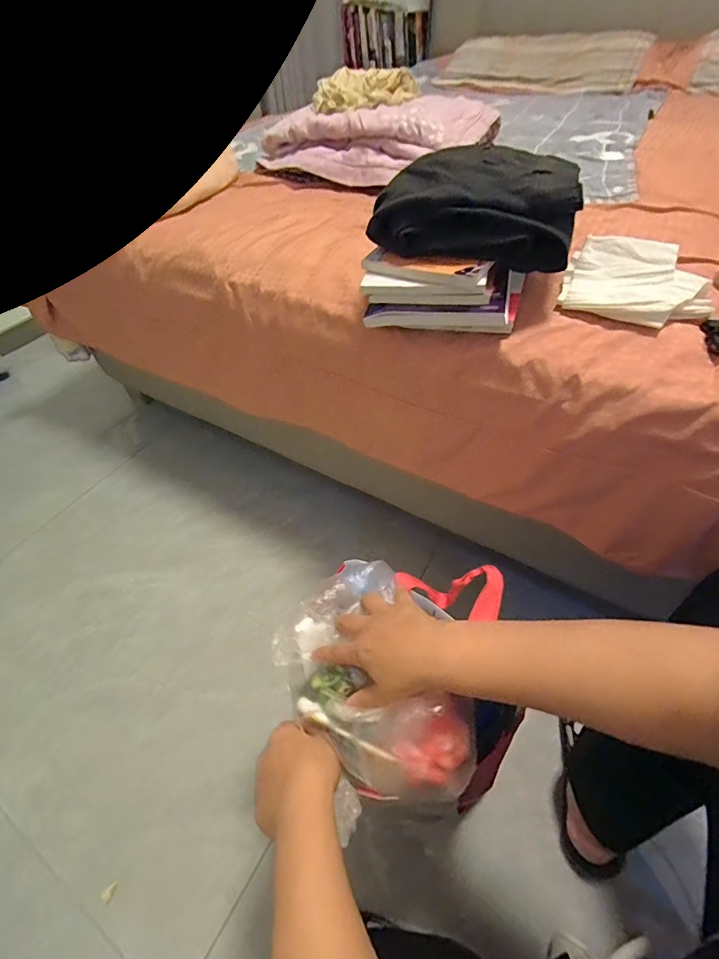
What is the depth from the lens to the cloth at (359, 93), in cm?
91.4
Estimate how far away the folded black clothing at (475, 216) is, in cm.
49.5
